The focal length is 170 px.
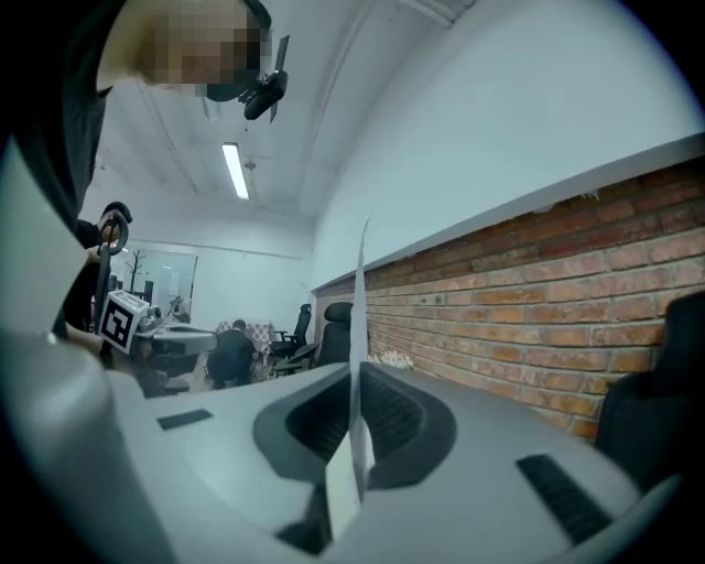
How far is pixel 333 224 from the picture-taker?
6.771ft

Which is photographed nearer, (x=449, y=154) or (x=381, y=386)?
(x=381, y=386)

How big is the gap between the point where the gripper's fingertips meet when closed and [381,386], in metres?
0.032

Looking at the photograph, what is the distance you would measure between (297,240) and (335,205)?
6.077 ft

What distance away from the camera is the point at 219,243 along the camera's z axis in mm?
2977

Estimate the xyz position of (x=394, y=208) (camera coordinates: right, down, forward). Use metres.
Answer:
(0.189, -0.372, 0.813)

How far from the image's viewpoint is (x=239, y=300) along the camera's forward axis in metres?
2.996

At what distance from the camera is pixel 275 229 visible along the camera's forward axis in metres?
3.478

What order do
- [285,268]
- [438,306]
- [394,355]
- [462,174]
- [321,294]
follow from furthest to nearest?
1. [285,268]
2. [321,294]
3. [394,355]
4. [438,306]
5. [462,174]

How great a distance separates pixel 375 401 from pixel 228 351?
2.374 m

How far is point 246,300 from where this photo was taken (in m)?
3.045

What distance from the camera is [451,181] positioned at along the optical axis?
48.9 cm

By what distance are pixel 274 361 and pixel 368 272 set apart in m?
2.539

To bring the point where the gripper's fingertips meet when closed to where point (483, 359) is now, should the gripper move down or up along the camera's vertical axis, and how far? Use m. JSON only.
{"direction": "down", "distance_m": 0.217}

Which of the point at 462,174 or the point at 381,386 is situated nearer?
the point at 381,386

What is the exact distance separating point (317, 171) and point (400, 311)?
250.9 centimetres

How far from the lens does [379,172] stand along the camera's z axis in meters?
1.014

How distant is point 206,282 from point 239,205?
1.912 meters

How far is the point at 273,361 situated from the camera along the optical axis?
2.613 meters

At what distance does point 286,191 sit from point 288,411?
3.523 meters

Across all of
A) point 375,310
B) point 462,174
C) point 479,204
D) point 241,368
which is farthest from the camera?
point 241,368

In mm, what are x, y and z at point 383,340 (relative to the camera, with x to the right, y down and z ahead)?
(163, 388, 1020)

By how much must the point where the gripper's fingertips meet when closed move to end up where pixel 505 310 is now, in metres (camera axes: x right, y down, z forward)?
(0.469, 0.041, 0.313)

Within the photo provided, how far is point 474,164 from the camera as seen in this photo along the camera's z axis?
15.74 inches

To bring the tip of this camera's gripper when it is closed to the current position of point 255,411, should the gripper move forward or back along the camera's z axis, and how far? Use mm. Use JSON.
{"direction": "back", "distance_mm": 59}

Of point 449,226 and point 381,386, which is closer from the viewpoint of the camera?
point 381,386

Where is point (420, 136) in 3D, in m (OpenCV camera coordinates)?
(0.304, -0.711, 0.637)
